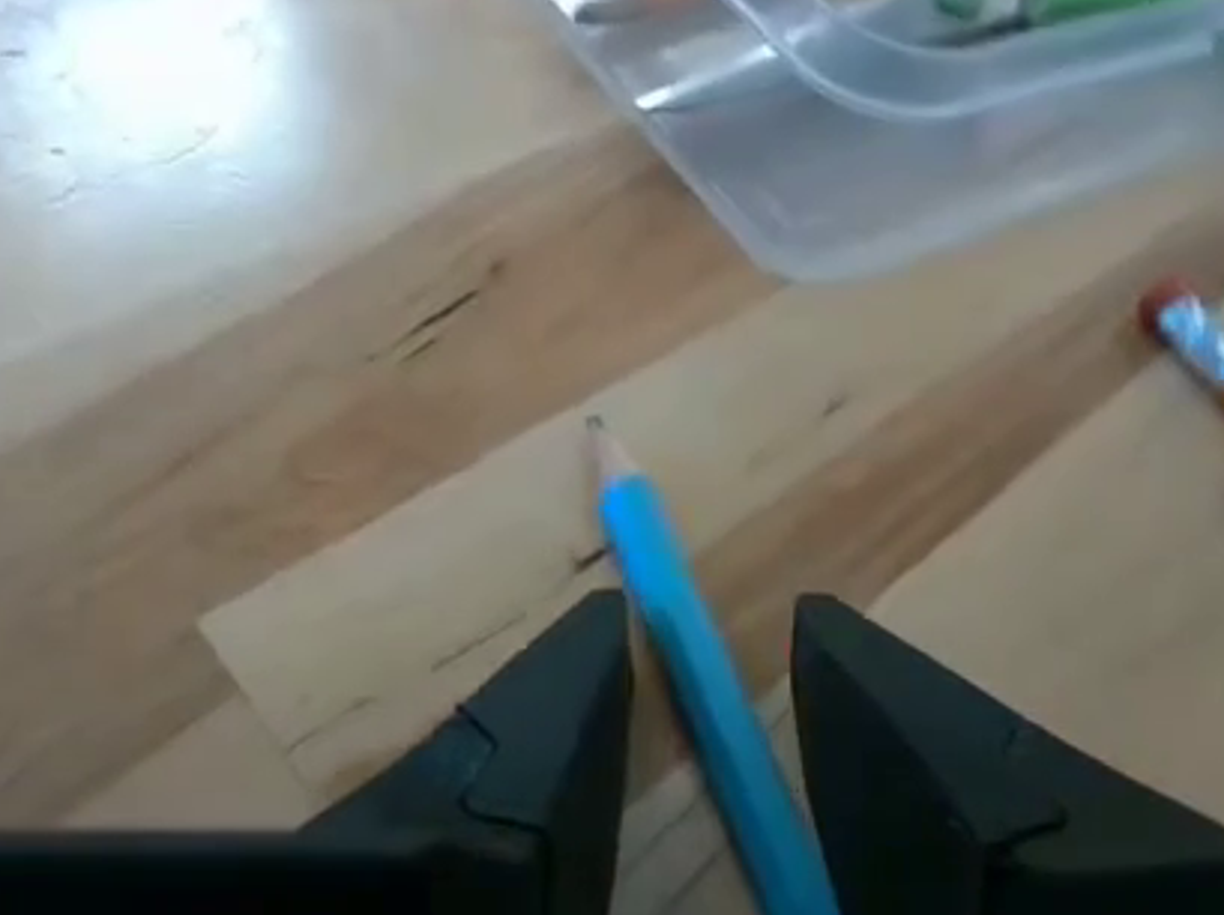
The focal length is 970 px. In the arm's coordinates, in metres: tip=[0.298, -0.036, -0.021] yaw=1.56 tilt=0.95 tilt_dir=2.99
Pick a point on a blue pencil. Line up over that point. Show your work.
Blue pencil: at (773, 838)
Going straight down, the gripper lands at: (718, 646)
Gap right in the image ≈ 0.001 m
Gap up in the image ≈ -0.023 m
Image right, in the arm's axes = (cos(yaw), sin(yaw)) = (cos(1.56), sin(1.56)) = (0.011, 1.000)
Image up, in the arm's axes = (-sin(yaw), cos(yaw)) = (-1.000, 0.011)
Move = gap right * image right + gap up * image up = 0.001 * (0.011, 1.000) + (-0.023) * (-1.000, 0.011) = (0.023, 0.001) m
Goal = tip + move = (0.298, -0.036) + (0.023, 0.001) = (0.321, -0.035) m
Length of the move = sqrt(0.023^2 + 0.001^2) = 0.023 m
Lined up already (within 0.02 m)? 0.023 >= 0.02, so no
